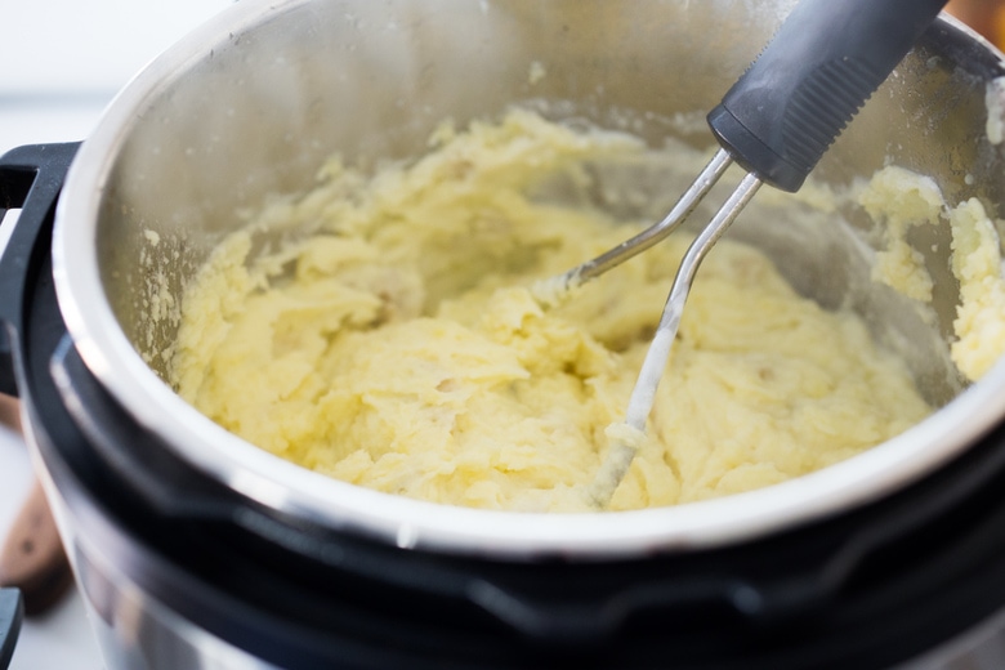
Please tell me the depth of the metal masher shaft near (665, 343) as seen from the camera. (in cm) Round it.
I'd say 32 centimetres.
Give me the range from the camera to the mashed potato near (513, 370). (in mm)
Estimated at 345 millimetres.
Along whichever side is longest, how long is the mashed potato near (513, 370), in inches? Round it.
Roughly 8 inches at its longest.
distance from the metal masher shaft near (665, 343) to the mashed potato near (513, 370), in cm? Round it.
~4 centimetres
